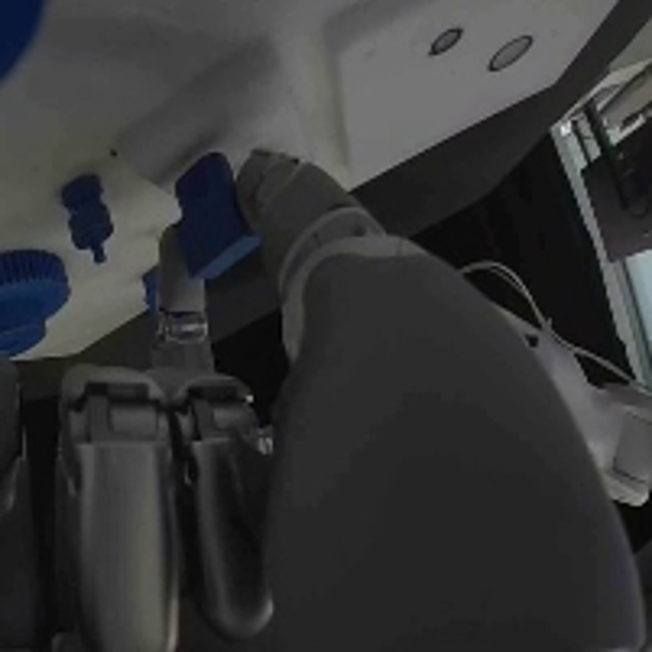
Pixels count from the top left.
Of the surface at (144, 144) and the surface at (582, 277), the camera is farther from the surface at (582, 277).
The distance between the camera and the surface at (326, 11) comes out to 11.0 centimetres.
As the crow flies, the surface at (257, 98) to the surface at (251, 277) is 28.3 centimetres.
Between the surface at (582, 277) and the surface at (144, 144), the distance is 145.1 centimetres.
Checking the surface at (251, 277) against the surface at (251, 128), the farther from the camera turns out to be the surface at (251, 277).
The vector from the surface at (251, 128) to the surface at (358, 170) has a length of 11.6 centimetres.
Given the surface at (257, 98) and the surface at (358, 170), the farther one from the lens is the surface at (358, 170).
